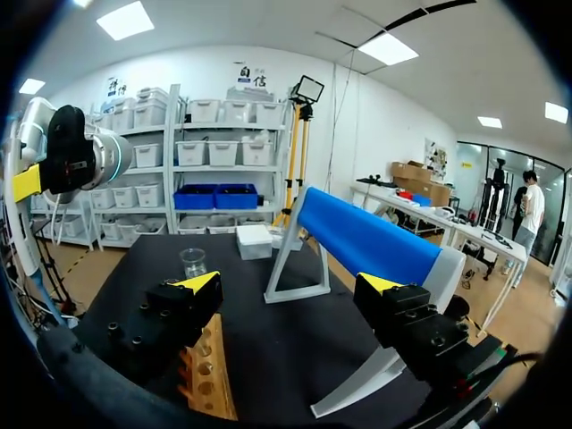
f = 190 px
How about the white box at (253, 237), does it exceed 50mm across?
yes

Compute the depth of the white box at (253, 237) in camera coordinates. In millimeters, please.
Somewhere near 589mm.

